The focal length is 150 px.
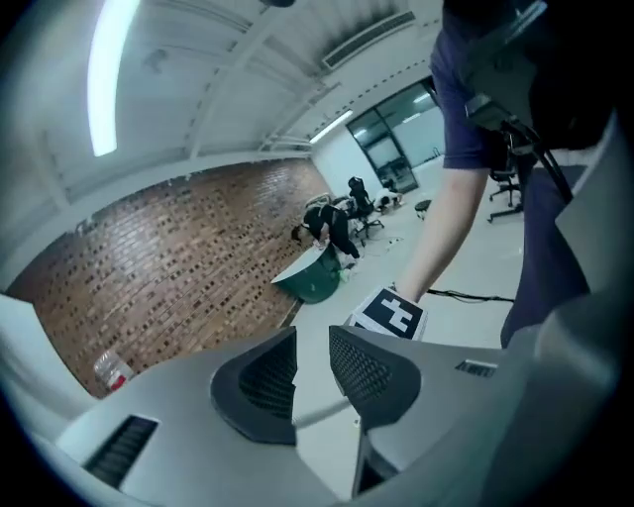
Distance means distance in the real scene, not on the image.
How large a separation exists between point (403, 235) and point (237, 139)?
10.413 feet

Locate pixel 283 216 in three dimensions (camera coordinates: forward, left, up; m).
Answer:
(2.592, 0.523, 0.558)

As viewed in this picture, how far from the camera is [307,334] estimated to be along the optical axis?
5.238 ft

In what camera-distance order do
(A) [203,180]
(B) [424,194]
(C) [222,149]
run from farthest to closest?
(B) [424,194] > (C) [222,149] > (A) [203,180]

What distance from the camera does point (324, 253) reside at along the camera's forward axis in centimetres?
200.3

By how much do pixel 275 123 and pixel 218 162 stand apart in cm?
130.9

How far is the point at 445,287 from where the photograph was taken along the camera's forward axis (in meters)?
1.01

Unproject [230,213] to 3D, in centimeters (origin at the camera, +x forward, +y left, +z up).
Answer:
(184.0, 111.7, 46.3)

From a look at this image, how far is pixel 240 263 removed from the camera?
1.74 meters

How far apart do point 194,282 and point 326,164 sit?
436.1 centimetres

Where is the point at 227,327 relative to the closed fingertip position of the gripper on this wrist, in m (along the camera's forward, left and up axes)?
(1.258, 0.932, -0.805)

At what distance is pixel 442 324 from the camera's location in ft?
2.65

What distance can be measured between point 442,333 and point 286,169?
3.66 metres

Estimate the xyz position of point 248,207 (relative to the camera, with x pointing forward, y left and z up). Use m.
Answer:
(2.081, 0.967, 0.600)

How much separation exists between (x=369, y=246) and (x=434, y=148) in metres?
3.71

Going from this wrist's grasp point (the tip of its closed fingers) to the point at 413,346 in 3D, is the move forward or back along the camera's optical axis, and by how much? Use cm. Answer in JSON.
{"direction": "back", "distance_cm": 5.0}

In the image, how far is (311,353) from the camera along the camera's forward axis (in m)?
1.32

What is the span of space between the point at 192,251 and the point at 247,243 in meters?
0.69

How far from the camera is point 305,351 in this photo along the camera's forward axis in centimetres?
138.1

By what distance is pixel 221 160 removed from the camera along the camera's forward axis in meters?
1.91

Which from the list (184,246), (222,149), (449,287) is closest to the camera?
(449,287)

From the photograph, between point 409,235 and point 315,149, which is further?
point 315,149

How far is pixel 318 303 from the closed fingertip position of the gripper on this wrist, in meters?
2.05

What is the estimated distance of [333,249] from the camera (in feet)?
7.49

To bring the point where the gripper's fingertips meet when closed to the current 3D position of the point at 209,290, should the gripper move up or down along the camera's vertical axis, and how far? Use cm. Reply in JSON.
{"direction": "down", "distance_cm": 40.4}

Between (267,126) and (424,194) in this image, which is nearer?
(267,126)

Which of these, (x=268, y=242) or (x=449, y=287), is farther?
(x=268, y=242)
